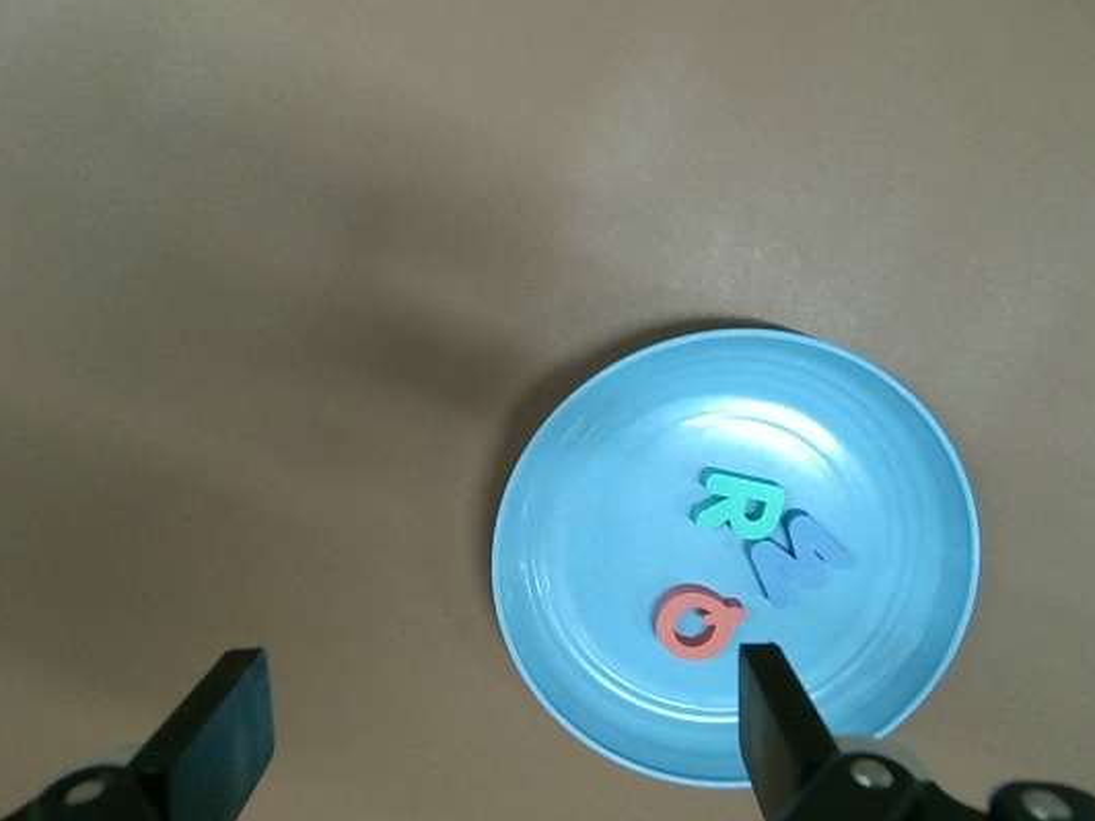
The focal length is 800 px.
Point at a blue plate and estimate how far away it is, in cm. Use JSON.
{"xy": [606, 466], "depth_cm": 33.2}
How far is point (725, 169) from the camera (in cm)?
32.0
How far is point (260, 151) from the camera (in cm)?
32.1
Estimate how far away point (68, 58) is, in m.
0.316
